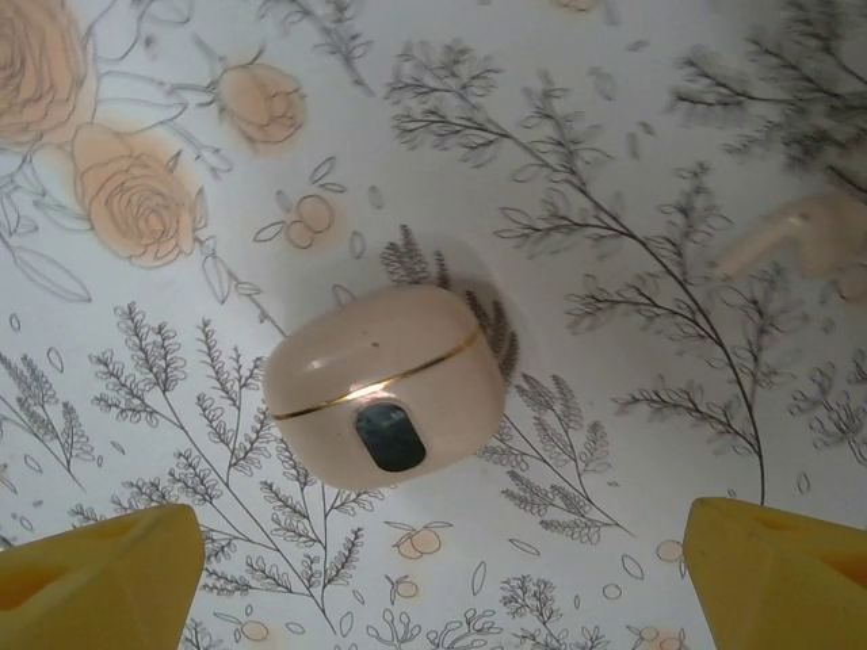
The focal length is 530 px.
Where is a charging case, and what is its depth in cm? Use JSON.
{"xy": [386, 392], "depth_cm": 11.3}
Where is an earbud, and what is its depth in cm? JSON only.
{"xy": [827, 224], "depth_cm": 12.2}
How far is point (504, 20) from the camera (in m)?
0.109
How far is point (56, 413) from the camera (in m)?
0.146
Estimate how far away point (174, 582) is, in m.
0.085
